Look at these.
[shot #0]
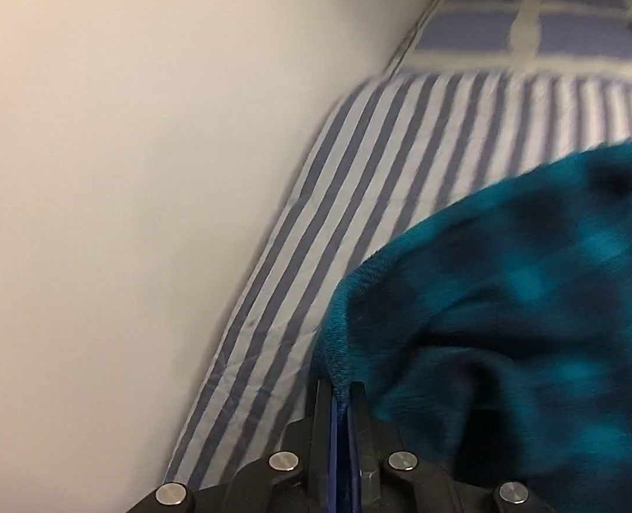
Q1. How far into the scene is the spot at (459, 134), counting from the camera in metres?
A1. 0.256 meters

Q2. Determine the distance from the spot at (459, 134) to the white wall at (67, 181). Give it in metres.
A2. 0.292 meters

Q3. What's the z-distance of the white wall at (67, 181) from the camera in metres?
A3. 0.206 meters

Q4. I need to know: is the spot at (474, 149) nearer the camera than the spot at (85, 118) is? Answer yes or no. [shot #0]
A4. no

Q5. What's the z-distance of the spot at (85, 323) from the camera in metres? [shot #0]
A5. 0.235 meters

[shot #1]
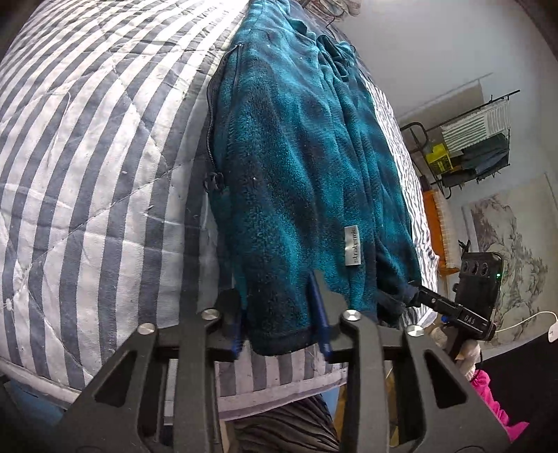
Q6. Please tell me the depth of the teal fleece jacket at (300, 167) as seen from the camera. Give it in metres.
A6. 0.131 meters

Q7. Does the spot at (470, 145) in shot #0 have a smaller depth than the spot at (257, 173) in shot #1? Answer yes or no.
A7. no

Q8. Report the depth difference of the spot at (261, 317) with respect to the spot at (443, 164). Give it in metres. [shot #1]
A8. -1.942 meters

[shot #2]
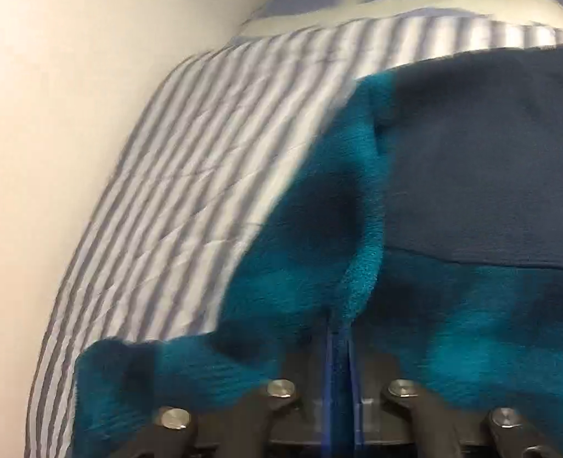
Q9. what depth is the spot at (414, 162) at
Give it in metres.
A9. 0.140 meters

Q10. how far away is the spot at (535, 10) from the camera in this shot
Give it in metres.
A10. 0.174 meters

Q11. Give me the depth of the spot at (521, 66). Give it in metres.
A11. 0.138 meters

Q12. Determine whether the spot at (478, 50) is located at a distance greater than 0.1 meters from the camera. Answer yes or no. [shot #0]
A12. yes

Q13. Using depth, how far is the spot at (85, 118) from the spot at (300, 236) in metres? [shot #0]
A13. 0.189 meters

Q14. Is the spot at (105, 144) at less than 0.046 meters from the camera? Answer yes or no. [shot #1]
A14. no

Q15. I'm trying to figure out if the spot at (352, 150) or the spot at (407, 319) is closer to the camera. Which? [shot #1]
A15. the spot at (352, 150)

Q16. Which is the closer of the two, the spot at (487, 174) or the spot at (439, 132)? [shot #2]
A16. the spot at (487, 174)

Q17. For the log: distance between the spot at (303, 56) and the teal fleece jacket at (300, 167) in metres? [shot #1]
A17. 0.199 meters

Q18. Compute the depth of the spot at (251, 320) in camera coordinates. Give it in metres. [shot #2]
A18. 0.129 meters

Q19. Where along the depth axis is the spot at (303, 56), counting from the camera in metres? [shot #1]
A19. 0.216 meters

